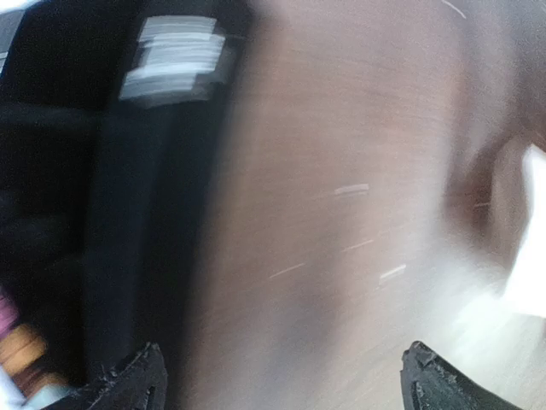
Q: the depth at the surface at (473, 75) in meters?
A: 0.118 meters.
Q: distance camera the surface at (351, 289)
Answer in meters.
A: 0.140 meters.
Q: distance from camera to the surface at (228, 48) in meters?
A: 0.131 meters.
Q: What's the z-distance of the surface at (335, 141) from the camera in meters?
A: 0.138 meters.
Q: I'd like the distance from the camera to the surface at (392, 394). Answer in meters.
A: 0.135 meters.
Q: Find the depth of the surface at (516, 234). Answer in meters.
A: 0.116 meters.
